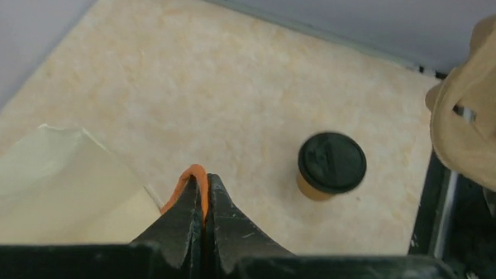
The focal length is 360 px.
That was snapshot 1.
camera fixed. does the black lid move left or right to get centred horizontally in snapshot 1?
Left.
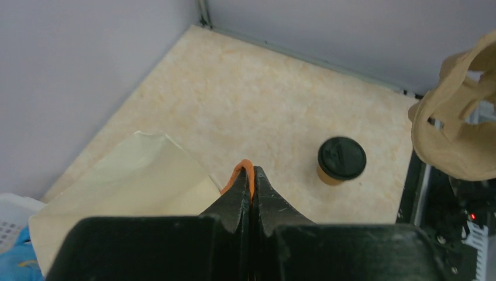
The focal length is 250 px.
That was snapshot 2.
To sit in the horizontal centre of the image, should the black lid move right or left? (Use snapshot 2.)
Left.
